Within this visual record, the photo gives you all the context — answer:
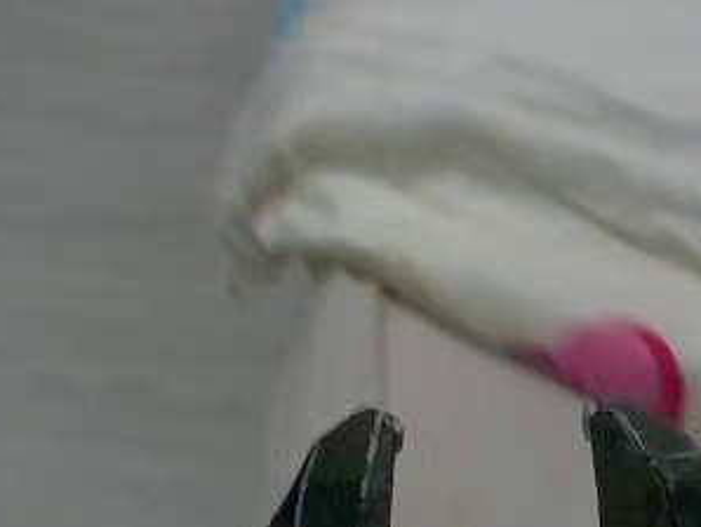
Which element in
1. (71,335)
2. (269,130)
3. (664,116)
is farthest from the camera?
(71,335)

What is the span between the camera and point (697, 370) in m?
0.300

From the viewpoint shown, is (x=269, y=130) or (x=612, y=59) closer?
(x=612, y=59)

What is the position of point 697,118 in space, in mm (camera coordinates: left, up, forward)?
(-118, 49, 325)

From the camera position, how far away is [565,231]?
0.326 meters

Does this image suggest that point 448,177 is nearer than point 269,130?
Yes

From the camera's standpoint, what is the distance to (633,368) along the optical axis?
0.309 metres

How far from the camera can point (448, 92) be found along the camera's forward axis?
36.0 centimetres

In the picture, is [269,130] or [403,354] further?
[269,130]

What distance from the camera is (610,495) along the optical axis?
99 millimetres

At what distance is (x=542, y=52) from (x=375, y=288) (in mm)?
106

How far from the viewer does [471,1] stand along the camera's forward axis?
1.270 ft

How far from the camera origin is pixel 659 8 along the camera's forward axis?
36.4 cm

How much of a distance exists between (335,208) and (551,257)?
0.087 meters

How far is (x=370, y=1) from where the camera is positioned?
1.346ft

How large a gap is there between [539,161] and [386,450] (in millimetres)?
255

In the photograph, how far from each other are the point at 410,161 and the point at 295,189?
0.059m

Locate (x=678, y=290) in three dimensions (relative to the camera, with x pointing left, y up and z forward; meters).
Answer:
(-0.106, -0.009, 0.306)

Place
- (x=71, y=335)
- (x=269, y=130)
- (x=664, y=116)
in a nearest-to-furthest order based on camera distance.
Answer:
(x=664, y=116) → (x=269, y=130) → (x=71, y=335)

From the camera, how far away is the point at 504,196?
0.339m

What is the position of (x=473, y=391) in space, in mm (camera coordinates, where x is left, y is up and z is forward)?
(-43, -45, 330)

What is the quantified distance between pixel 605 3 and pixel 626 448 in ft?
1.008

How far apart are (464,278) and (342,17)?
0.139 metres
